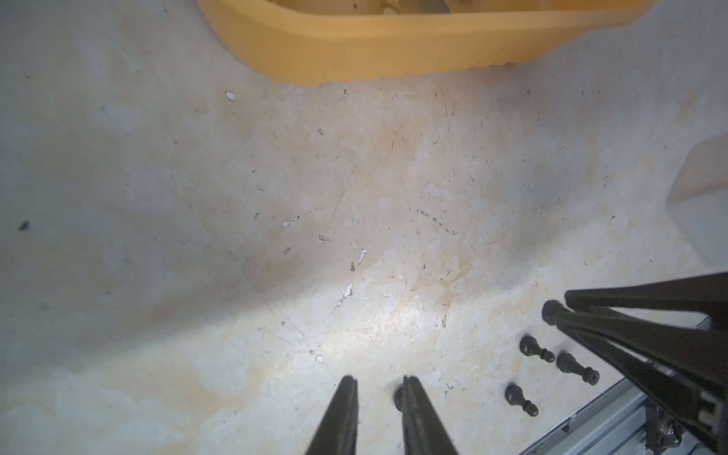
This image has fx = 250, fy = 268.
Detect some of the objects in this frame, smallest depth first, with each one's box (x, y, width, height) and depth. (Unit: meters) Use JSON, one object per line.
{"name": "black chess piece", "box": [505, 384, 33, 33], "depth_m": 0.208}
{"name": "black chess piece", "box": [519, 335, 36, 28], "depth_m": 0.209}

